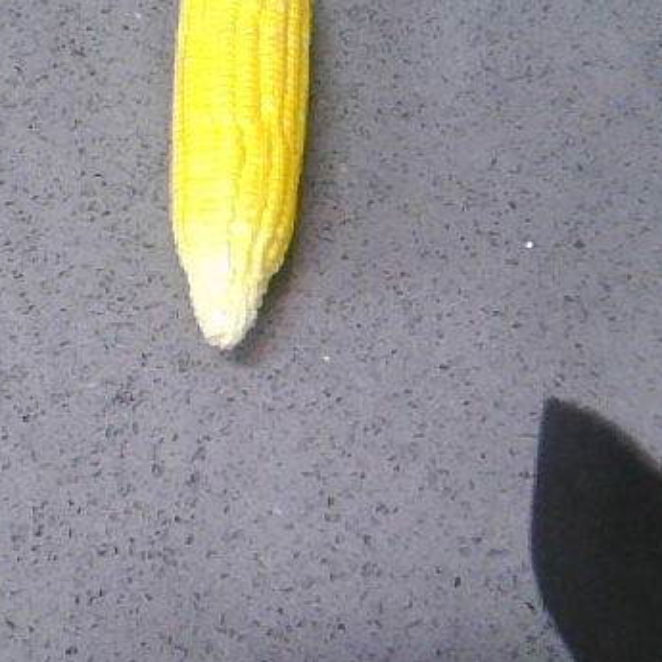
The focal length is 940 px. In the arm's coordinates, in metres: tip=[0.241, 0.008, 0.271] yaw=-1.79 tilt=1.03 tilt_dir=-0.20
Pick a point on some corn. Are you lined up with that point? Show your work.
Corn: at (246, 8)
Where the gripper would land, going straight down: below the picture
Error right in the picture ≈ 0.003 m
Error up in the picture ≈ 0.236 m
Picture right, in the arm's axes = (cos(yaw), sin(yaw)) = (cos(-1.79), sin(-1.79)) = (-0.217, -0.976)
Picture up, in the arm's axes = (-sin(yaw), cos(yaw)) = (0.976, -0.217)
Move = error right * picture right + error up * picture up = 0.003 * (-0.217, -0.976) + 0.236 * (0.976, -0.217) = (0.230, -0.054) m
New position = tip + move = (0.241, 0.008) + (0.230, -0.054) = (0.471, -0.046) m
Length of the move = sqrt(0.230^2 + (-0.054)^2) = 0.236 m
Lined up (within 0.02 m)? 0.236 >= 0.02, so no
